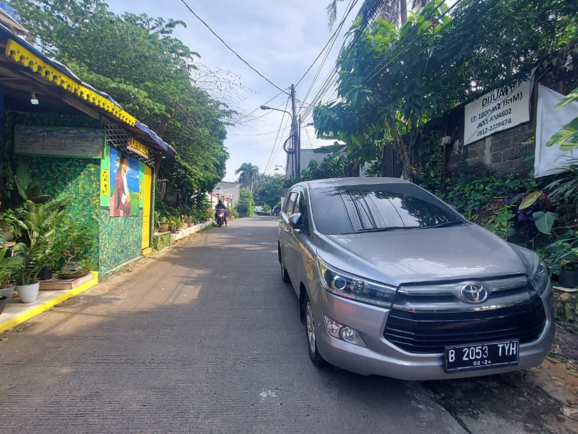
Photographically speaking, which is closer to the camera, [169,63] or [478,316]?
[478,316]

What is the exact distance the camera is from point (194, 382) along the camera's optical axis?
106 inches

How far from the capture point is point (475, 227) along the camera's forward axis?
3286 millimetres

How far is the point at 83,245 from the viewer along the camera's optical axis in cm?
549

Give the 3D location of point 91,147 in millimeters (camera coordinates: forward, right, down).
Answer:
(5625, -3323, -1161)

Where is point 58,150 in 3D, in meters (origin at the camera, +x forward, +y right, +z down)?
(5.51, -3.82, -1.11)

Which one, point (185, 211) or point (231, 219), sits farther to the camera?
point (231, 219)

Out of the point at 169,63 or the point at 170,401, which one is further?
the point at 169,63

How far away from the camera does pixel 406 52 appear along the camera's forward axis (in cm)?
662

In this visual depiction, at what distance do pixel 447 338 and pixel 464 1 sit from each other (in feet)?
19.3

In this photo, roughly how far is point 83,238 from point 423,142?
737 cm

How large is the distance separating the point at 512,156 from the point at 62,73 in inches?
260

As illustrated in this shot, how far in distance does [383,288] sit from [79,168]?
550 cm

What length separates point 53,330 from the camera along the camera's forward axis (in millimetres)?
3719

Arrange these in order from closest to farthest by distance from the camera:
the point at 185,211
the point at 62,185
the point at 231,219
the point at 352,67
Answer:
1. the point at 62,185
2. the point at 352,67
3. the point at 185,211
4. the point at 231,219

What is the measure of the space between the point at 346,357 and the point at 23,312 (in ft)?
12.8

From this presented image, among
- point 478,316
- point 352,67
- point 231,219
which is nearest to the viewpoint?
point 478,316

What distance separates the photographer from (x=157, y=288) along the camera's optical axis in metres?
5.63

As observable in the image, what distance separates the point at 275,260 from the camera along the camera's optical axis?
27.7ft

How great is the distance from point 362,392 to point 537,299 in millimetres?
1361

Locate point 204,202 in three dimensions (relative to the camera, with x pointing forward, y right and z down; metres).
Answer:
(16.55, -4.13, -0.71)

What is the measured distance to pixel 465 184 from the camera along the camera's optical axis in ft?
22.4

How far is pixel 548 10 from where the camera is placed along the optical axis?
5.24m
